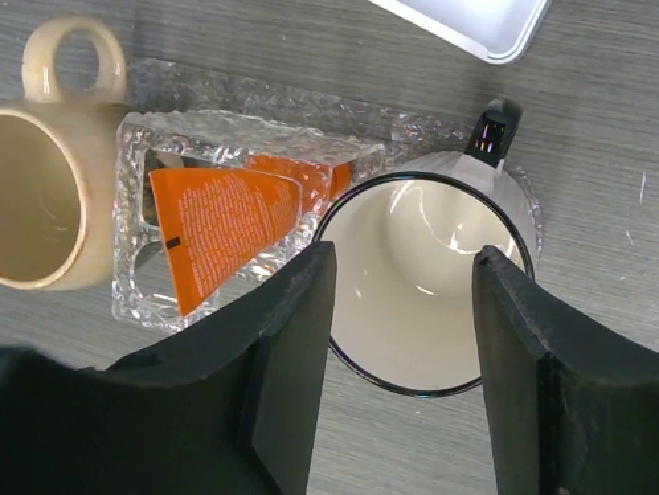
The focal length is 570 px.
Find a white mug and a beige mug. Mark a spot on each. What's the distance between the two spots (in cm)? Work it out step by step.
White mug: at (416, 219), depth ≈ 30.2 cm
Beige mug: at (27, 181), depth ≈ 30.5 cm
Offset in the image plane ≈ 21.0 cm
Depth offset = 30.5 - 30.2 = 0.3 cm
Straight-line distance = sqrt(offset in the image plane^2 + depth offset^2) = sqrt(21.0^2 + 0.3^2) = 21.0 cm
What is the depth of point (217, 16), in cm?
32.3
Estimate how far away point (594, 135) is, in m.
0.288
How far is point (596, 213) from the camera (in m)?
0.295
